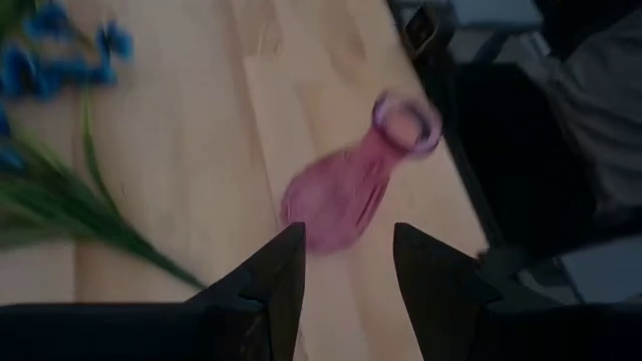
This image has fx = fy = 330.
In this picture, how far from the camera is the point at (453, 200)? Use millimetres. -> It's 326 millimetres away.
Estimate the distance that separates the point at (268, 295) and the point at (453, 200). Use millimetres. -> roughly 301 millimetres
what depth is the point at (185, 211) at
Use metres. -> The point at (185, 211) sits about 0.246 metres away.
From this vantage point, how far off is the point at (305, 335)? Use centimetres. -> Estimated at 23.9 centimetres.
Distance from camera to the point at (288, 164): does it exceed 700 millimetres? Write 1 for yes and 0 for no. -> 0
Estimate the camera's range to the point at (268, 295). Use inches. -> 2.4 inches, roughly.
